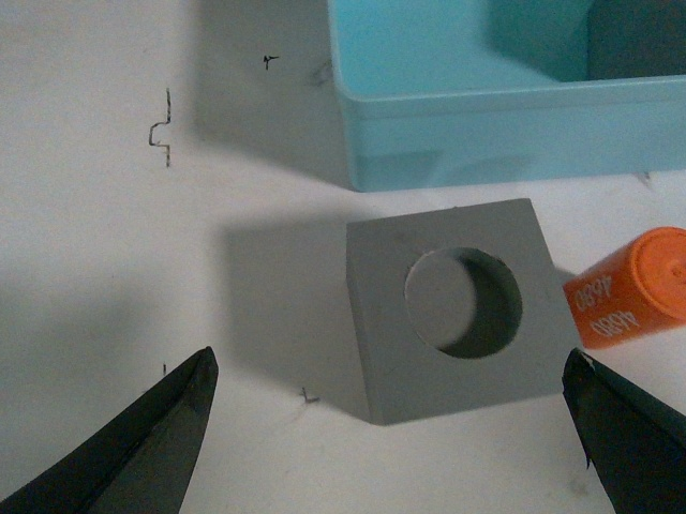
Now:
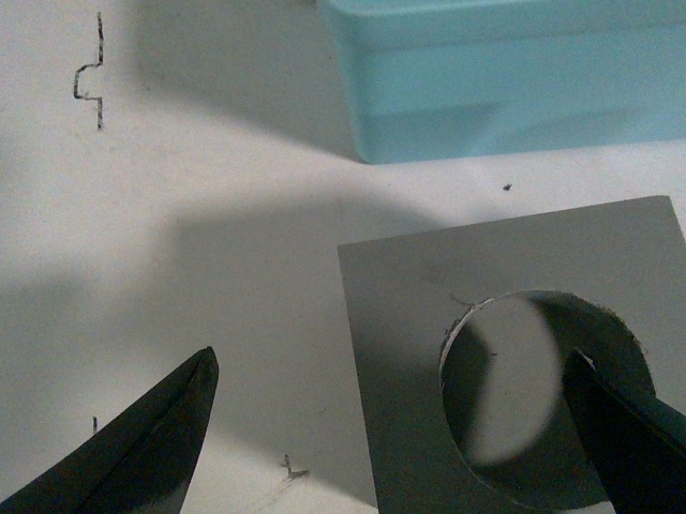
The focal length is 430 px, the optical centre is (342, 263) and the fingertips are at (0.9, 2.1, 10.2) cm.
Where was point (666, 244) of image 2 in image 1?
[528, 224]
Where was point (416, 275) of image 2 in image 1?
[391, 239]
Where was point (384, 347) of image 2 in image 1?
[372, 279]
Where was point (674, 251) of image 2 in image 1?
[532, 227]
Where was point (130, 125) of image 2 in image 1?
[190, 164]
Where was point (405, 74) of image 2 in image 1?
[385, 132]
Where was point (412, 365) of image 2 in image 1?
[389, 287]
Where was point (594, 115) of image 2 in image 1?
[502, 159]
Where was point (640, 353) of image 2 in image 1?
[514, 281]
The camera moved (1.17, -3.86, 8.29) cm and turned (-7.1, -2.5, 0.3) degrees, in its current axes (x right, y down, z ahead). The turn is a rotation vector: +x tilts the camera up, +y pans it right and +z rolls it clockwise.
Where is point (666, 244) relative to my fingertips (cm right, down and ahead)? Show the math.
Same point in image 1: (528, 224)
Lens distortion: small
With the camera's turn undone = (528, 224) rotated by (7.1, 2.5, -0.3) degrees = (554, 167)
Parallax in x = 554 - 666 = -112 px
Pixels from centre = 554 - 342 = 212 px
Depth = (focal length * move right - pixels from centre * move ahead) / parallax = (430 * 1.17 - 212 * 8.29) / (-112) = (503.1 - 1757.48) / (-112) = -1254.38 / (-112) = 11.2 cm
Right of the camera ~ 8.6 cm
Down from the camera ~ -0.5 cm
Offset = (right, down, depth) - fingertips = (8.6, -0.5, 11.2) - (0.9, 2.1, 10.2) = (7.7, -2.6, 1.0) cm
Between the fingers? no
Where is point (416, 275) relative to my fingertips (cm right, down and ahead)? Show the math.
Same point in image 1: (391, 239)
Lens distortion: small
With the camera's turn undone = (391, 239) rotated by (7.1, 2.5, -0.3) degrees = (411, 184)
Parallax in y = 184 - 275 = -91 px
Pixels from centre = 184 - 263 = -79 px
Depth = (focal length * move down - pixels from centre * move ahead) / parallax = (430 * (-3.86) - (-79) * 8.29) / (-91) = (-1659.8 - (-654.91)) / (-91) = -1004.89 / (-91) = 11.0 cm
Right of the camera = (x - centre x) * depth / focal length = (416 - 342) * 11.0 / 430 = 1.9 cm
Down from the camera = (y - centre y) * depth / focal length = (275 - 263) * 11.0 / 430 = 0.3 cm
Offset = (right, down, depth) - fingertips = (1.9, 0.3, 11.0) - (0.9, 2.1, 10.2) = (1.0, -1.8, 0.8) cm
Between the fingers? no
